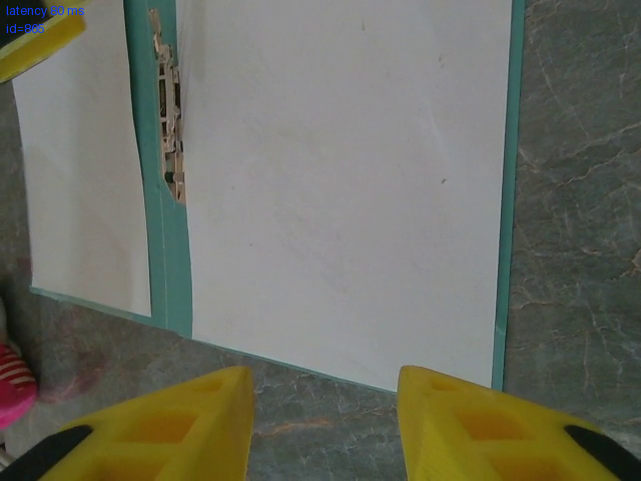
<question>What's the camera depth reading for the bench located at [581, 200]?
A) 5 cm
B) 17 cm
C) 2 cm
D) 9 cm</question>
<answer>B</answer>
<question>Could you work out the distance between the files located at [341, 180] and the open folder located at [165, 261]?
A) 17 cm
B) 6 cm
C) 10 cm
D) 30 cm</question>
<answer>A</answer>
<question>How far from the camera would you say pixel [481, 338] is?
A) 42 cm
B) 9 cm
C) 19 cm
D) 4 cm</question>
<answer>C</answer>
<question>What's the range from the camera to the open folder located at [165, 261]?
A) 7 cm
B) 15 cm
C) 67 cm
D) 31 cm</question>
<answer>D</answer>
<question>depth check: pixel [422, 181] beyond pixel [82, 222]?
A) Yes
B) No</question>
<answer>B</answer>
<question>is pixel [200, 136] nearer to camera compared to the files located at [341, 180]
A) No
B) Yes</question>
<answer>A</answer>
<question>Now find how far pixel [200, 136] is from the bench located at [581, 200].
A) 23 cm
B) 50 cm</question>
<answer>A</answer>
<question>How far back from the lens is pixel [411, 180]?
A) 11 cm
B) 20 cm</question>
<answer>B</answer>
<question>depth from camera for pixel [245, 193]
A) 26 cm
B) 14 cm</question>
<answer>A</answer>
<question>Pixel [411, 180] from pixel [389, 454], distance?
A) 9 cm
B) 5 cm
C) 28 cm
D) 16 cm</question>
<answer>D</answer>
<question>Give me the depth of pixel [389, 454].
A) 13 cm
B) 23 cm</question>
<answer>B</answer>
